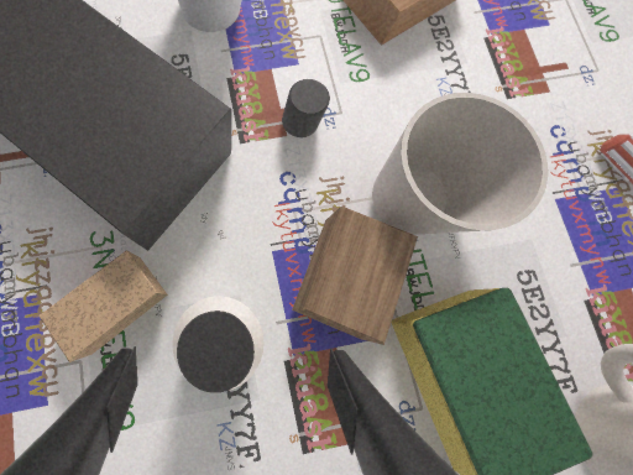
**Question:** The block located at x=356, y=275 to the cup located at x=461, y=168, how far? Reply in plain English.
**Answer:** The segment joining the block located at x=356, y=275 and the cup located at x=461, y=168 has a length of 11.1 centimeters.

**Question:** Estimate the distance between the camera and the cylinder located at x=304, y=108. Reply in plain English.
**Answer:** Seen from the camera, the cylinder located at x=304, y=108 lies at a depth of 25.3 centimeters.

**Question:** i need the depth for the box located at x=103, y=306
Reply in plain English.
**Answer:** Seen from the camera, the box located at x=103, y=306 lies at a depth of 20.0 centimeters.

**Question:** What is the true 3D distance from the cylinder located at x=304, y=108 to the box located at x=103, y=306? Reply in plain English.
**Answer:** The real-world distance between the cylinder located at x=304, y=108 and the box located at x=103, y=306 is approximately 17.7 centimeters.

**Question:** Say the depth of the sponge located at x=491, y=391. Reply in plain English.
**Answer:** The distance from the camera to the sponge located at x=491, y=391 is 24.4 centimeters.

**Question:** Between the bottle located at x=218, y=344 and pixel x=153, y=360, which is at greater depth? Reply in plain English.
**Answer:** Ranking the bottle located at x=218, y=344 and pixel x=153, y=360 by depth, the farther comes out as pixel x=153, y=360.

**Question:** is the block located at x=356, y=275 more distant from the lens than the cup located at x=461, y=168
**Answer:** No.

